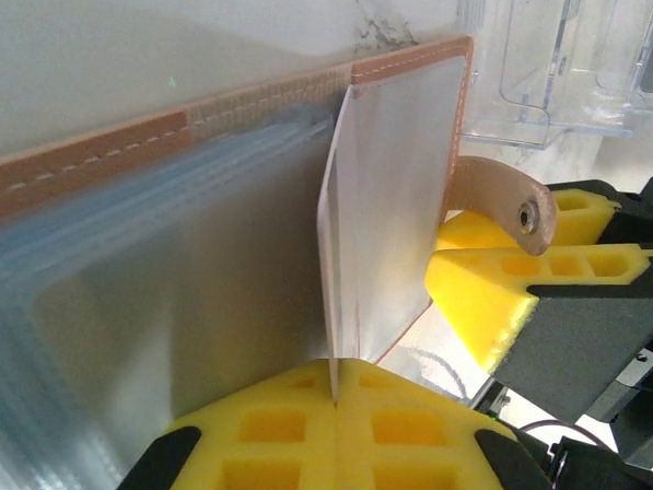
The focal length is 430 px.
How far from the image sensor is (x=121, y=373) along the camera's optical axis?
2.58 inches

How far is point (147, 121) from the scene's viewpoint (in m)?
0.062

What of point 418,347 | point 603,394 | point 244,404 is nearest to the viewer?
point 244,404

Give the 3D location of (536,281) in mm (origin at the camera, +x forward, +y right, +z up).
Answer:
(120, 60, -10)

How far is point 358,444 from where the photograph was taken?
0.197 feet

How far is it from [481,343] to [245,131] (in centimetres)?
9.7

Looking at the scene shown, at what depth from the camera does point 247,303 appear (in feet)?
0.285

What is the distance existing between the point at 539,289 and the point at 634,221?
0.185 feet

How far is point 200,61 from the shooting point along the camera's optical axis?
0.222 feet

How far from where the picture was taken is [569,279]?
11.9 cm

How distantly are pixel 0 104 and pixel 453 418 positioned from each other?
0.243 feet

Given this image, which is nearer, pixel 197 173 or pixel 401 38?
pixel 197 173

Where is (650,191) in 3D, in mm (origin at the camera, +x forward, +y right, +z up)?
(157, 121, 20)

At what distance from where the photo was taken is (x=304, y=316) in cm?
10.5

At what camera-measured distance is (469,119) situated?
15.9 cm

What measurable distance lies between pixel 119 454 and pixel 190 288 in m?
0.029

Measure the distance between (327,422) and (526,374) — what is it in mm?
90

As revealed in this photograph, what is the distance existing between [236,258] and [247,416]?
2.8 cm

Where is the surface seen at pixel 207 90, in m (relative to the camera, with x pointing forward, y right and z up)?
(0.070, -0.020, 0.025)

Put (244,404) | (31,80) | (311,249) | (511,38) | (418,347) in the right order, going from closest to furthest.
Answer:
(31,80), (244,404), (311,249), (511,38), (418,347)

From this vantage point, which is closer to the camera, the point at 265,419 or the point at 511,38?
the point at 265,419

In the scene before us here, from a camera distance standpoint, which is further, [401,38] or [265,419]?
[401,38]

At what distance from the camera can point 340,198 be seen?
103 mm
